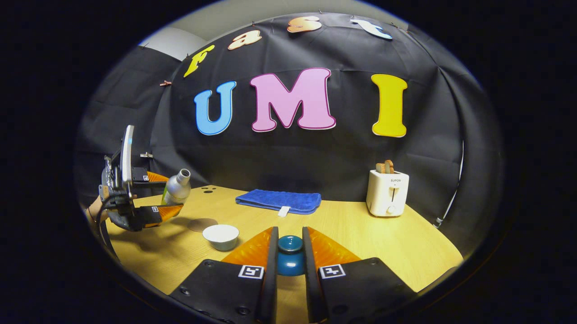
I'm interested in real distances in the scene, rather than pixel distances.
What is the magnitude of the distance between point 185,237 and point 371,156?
0.720 m

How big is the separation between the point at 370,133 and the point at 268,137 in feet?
1.481

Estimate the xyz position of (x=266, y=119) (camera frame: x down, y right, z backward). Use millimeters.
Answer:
(-245, -108, -639)

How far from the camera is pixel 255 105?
2.093ft

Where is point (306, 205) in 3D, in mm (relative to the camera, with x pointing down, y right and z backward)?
(179, 67, -552)

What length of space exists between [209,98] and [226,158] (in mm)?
450

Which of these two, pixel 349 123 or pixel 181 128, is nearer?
pixel 349 123

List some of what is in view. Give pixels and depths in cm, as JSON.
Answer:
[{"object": "teacup", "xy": [221, 237], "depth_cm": 26.4}, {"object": "table", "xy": [361, 238], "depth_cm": 29.7}]

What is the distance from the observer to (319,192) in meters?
0.664

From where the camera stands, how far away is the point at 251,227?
0.399 metres

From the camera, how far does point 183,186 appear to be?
262mm

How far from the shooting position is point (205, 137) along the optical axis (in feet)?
2.584

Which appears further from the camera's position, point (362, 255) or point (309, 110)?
point (309, 110)

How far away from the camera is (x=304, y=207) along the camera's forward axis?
539 mm

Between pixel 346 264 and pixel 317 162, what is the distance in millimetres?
577

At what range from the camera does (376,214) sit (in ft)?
1.299

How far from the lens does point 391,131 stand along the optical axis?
17.69 inches

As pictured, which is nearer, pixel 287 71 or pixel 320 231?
pixel 320 231
